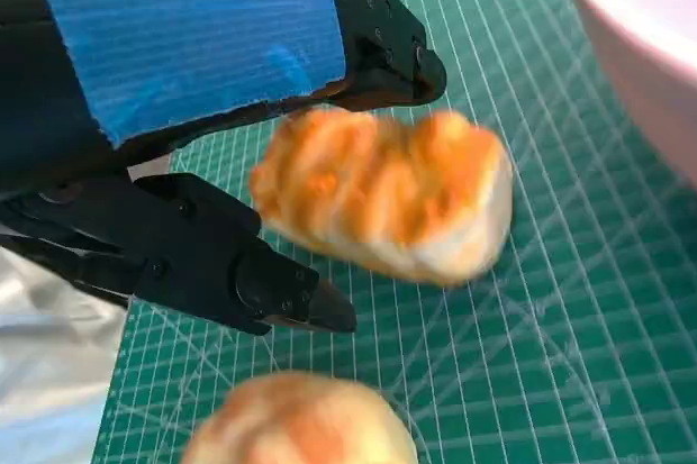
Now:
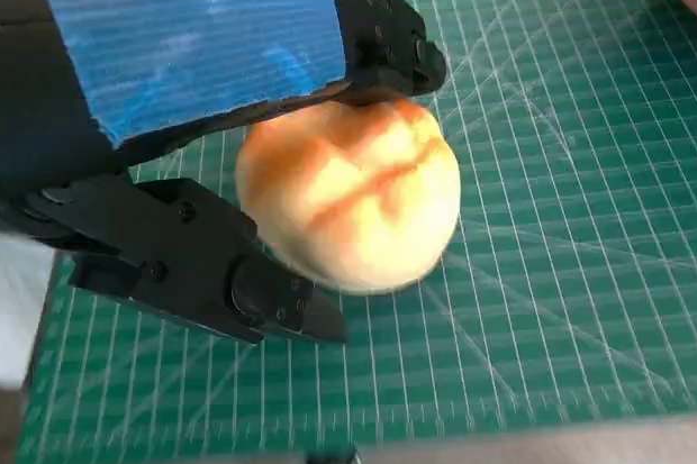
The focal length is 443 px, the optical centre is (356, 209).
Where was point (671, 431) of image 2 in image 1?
out of view
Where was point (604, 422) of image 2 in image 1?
out of view
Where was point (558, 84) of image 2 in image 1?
[584, 291]
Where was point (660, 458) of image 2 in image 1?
out of view
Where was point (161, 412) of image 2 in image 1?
out of view
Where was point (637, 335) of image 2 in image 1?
out of view
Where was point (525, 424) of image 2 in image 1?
out of view
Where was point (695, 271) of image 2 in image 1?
out of view
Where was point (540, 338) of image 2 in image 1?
out of view
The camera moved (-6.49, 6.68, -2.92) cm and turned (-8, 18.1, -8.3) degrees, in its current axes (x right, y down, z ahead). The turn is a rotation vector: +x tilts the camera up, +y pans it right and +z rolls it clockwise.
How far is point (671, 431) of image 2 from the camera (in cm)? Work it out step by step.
Match in image 1: out of view, so can't triangulate
Estimated depth ≈ 13.2 cm
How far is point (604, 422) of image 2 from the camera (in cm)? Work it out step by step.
Match in image 1: out of view, so can't triangulate
Estimated depth ≈ 13.3 cm
